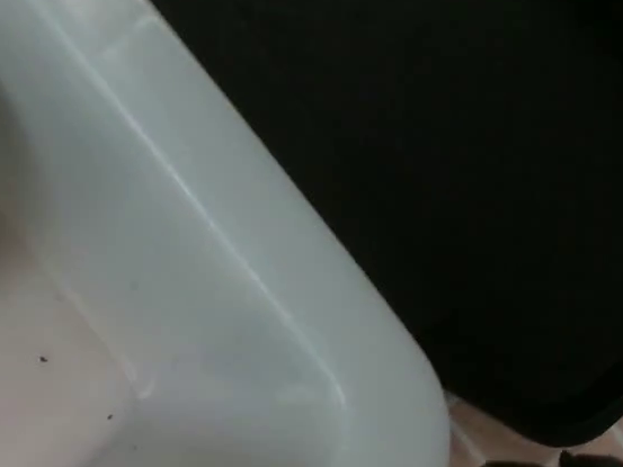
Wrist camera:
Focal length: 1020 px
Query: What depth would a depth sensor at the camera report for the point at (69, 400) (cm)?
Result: 32.8
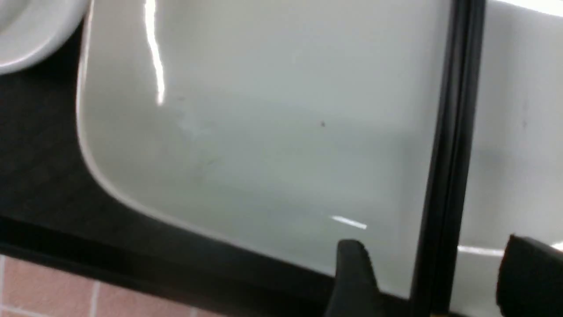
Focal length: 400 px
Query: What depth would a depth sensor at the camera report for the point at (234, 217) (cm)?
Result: 16.3
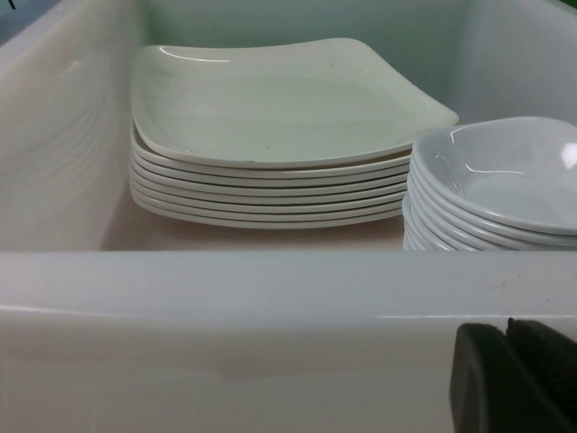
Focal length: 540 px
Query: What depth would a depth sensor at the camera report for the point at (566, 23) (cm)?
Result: 40.3
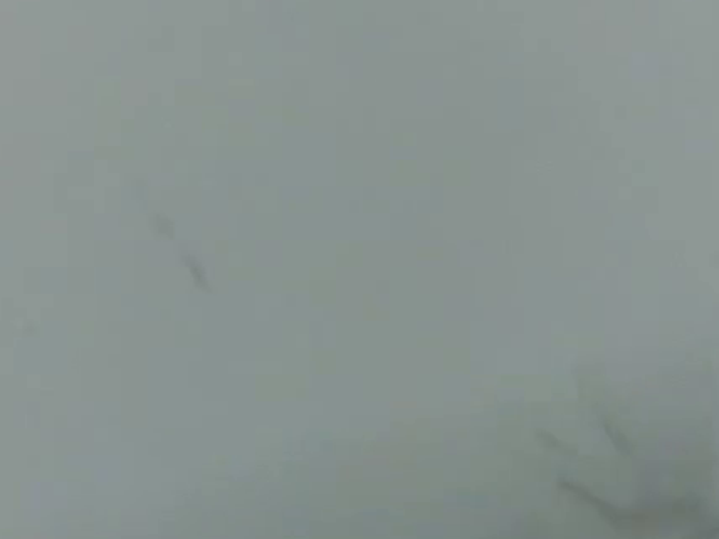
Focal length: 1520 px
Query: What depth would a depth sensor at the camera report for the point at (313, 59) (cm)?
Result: 16.5
